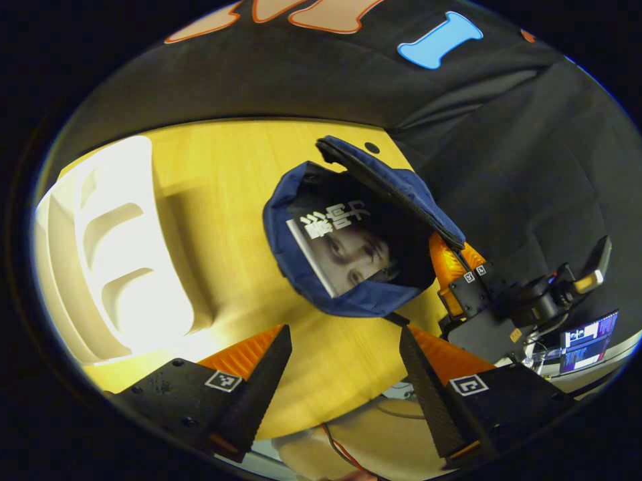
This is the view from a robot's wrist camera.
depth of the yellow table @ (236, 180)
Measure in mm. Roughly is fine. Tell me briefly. Close to 396 millimetres.
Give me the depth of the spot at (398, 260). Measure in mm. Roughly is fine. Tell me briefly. Estimated at 378 millimetres.
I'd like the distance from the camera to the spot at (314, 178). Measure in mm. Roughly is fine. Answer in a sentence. It's 390 millimetres away.
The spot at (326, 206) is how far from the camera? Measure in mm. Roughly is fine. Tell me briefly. 384 millimetres.
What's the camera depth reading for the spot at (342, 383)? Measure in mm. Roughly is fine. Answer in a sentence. Its depth is about 324 millimetres.
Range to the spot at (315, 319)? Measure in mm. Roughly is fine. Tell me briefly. Maybe 358 millimetres.
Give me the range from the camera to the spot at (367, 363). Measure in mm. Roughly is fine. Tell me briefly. Approximately 359 millimetres.
